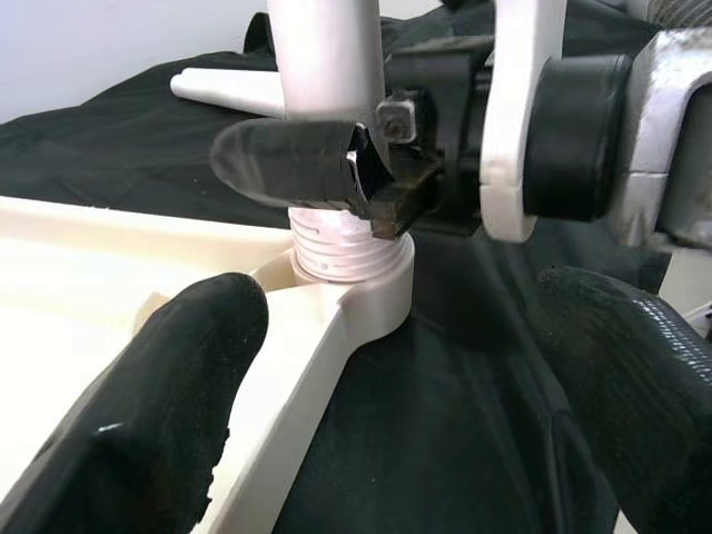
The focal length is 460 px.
the surface at column 205, row 364 vs the surface at column 464, row 76 closest ... surface at column 205, row 364
